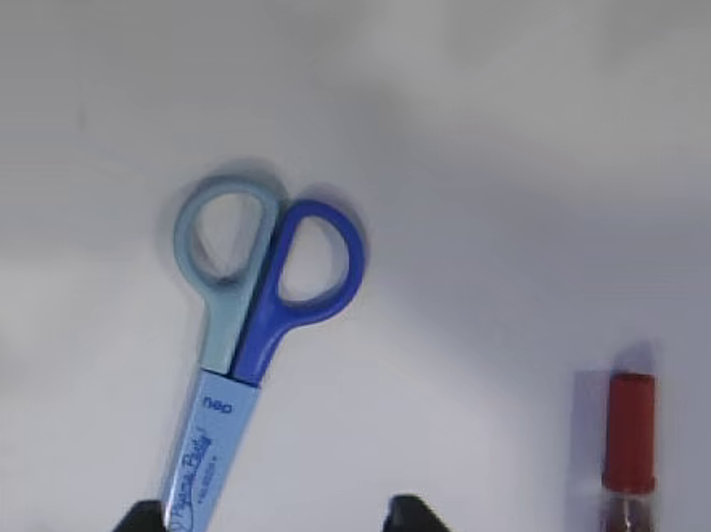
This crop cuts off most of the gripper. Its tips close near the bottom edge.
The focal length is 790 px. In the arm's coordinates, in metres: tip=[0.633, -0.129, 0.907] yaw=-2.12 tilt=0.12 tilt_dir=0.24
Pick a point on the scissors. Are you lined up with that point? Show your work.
Scissors: at (248, 320)
Going straight down, the gripper lands at: (294, 319)
Offset right in the image ≈ -0.013 m
Offset up in the image ≈ -0.001 m
Image right, in the arm's axes = (cos(yaw), sin(yaw)) = (cos(-2.12), sin(-2.12)) = (-0.522, -0.853)
Image up, in the arm's axes = (-sin(yaw), cos(yaw)) = (0.853, -0.522)
Move = offset right · image right + offset up · image up = -0.013 · (-0.522, -0.853) + (-0.001) · (0.853, -0.522) = (0.006, 0.012) m
New position = tip + move = (0.633, -0.129) + (0.006, 0.012) = (0.639, -0.117) m
Length of the move = √(0.006² + 0.012²) = 0.013 m
Lined up (within 0.02 m)? 0.013 < 0.02, so yes
